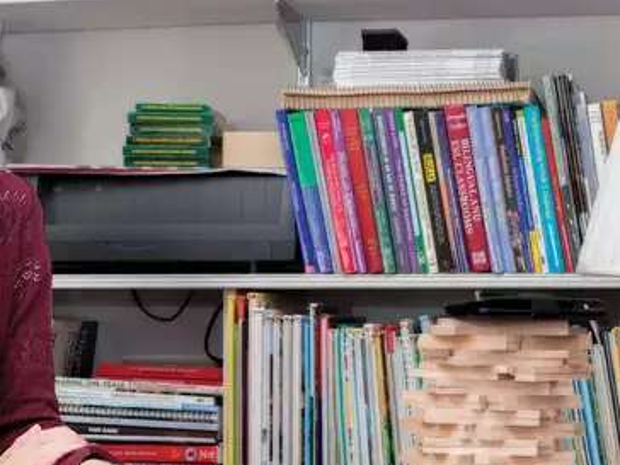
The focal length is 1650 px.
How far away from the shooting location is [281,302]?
2.71 metres

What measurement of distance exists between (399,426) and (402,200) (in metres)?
0.35

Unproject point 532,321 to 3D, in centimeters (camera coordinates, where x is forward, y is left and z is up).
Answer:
(188, -25, -10)

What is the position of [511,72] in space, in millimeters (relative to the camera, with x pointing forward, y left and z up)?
(2649, -320, 254)

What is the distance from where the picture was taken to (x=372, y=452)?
2.54 m

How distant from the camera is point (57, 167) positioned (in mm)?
2615

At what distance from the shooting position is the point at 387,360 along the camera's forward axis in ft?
8.33

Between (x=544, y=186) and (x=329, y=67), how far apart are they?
0.52 m

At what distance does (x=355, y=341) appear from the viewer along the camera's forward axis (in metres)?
2.55

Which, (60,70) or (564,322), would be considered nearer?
(564,322)

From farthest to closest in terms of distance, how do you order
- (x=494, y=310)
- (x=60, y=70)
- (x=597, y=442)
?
(x=60, y=70) → (x=597, y=442) → (x=494, y=310)

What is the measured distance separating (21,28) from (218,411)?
82cm

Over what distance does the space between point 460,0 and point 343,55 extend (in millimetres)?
211

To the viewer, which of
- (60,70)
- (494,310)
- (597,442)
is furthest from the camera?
(60,70)

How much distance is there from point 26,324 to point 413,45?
3.65 ft

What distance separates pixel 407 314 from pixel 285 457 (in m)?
0.42

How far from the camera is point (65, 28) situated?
2.93 m

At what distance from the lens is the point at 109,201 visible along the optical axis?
2.61 meters

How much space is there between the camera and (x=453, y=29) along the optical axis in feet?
9.31

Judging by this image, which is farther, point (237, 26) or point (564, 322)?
point (237, 26)

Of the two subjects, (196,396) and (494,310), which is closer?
(494,310)

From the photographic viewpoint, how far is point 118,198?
2613 millimetres

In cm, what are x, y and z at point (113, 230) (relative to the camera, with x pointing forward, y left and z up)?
(260, 31, 0)
